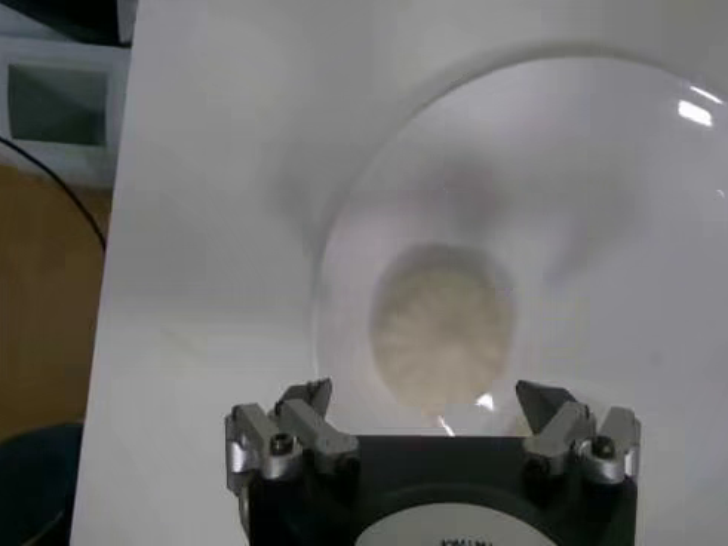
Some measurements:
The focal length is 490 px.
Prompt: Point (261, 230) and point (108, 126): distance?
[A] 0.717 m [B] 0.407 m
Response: [A]

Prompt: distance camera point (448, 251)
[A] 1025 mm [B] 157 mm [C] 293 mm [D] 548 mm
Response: [C]

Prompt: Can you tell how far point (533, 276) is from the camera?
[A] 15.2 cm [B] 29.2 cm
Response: [B]

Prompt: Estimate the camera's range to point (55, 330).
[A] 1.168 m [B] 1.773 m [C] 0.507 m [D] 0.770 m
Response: [A]

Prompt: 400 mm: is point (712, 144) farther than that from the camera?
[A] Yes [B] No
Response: [B]

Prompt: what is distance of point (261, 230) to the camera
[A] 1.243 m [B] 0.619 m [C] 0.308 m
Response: [C]

